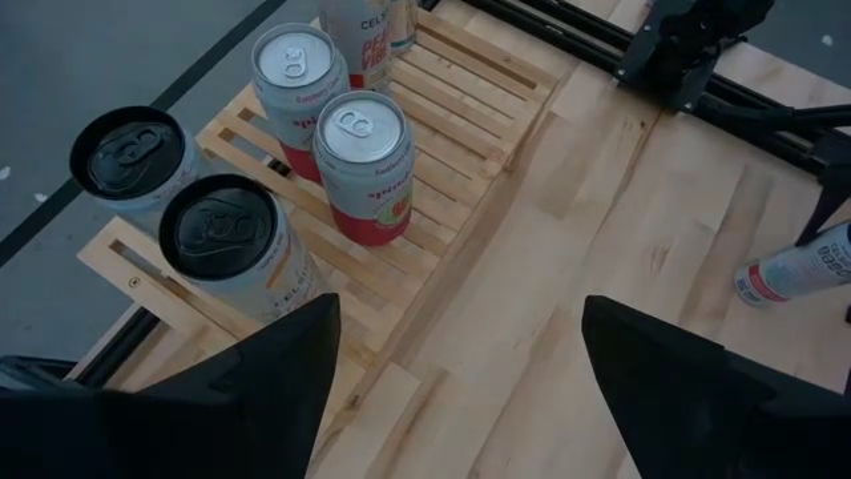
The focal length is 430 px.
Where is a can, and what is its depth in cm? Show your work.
Pixel: (362, 140)
Endpoints: (323, 179), (413, 155)
Apparent size = √((413 − 323)² + (179 − 155)²) = 93 px
Actual size ≈ 5.9 cm
Depth = focal length × actual size / apparent size = 430 × 5.9 / 93 = 27.3 cm
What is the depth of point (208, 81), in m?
1.643
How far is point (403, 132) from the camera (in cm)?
26.2
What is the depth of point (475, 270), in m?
0.535
